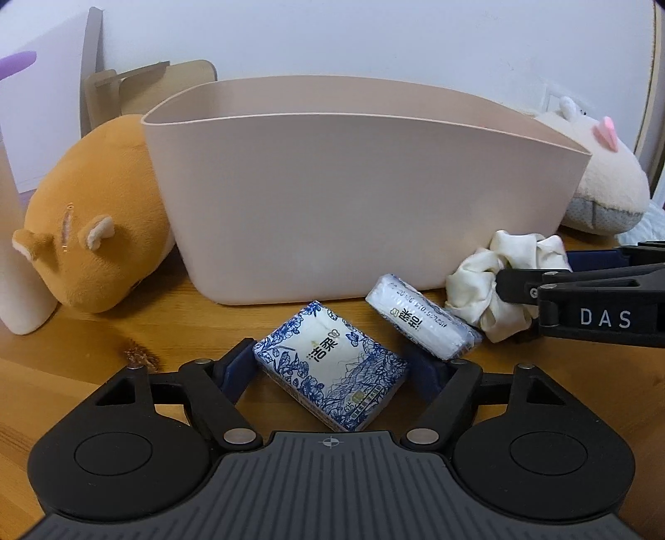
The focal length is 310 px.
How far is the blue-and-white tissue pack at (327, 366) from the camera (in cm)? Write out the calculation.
True size ~ 4.2 cm
Edges: (298, 401), (358, 330)
Apparent size = sqrt((358 - 298)**2 + (401 - 330)**2) = 93 px
Distance = focal length * true size / apparent size = 310 * 4.2 / 93 = 14.0 cm
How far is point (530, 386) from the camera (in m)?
0.077
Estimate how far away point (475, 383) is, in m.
0.083
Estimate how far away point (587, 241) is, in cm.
28.8
